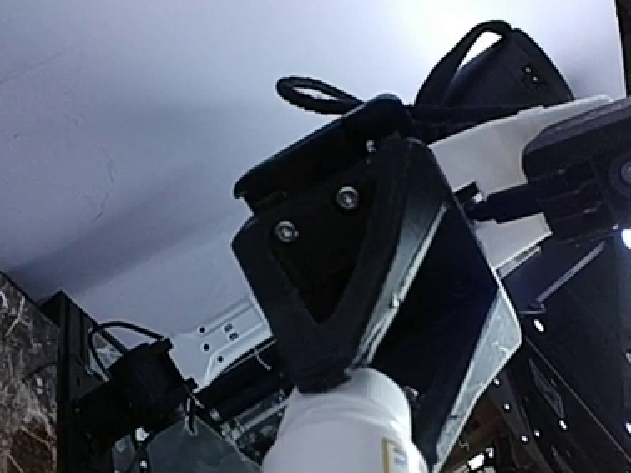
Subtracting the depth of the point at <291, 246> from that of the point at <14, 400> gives 33.1 cm.
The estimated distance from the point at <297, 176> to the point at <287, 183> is 0.4 cm.
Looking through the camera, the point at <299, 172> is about 19.2 cm away.
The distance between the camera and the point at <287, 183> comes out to 19.3 cm.
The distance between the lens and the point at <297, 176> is 19.2 cm.
